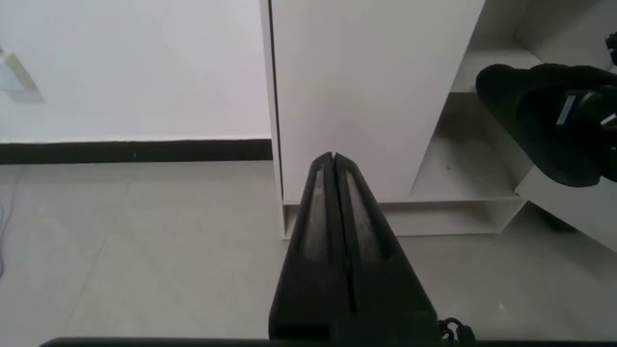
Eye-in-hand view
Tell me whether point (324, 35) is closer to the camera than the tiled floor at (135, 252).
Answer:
Yes.
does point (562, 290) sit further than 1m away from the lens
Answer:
No.
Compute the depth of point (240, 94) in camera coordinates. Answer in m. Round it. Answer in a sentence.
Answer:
The depth of point (240, 94) is 0.77m.
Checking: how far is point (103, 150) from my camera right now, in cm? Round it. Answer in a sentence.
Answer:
Point (103, 150) is at a depth of 85cm.
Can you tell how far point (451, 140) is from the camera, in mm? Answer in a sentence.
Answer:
Seen from the camera, point (451, 140) lies at a depth of 794mm.
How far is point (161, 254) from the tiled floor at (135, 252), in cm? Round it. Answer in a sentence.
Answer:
The actual distance between point (161, 254) and the tiled floor at (135, 252) is close to 6cm.
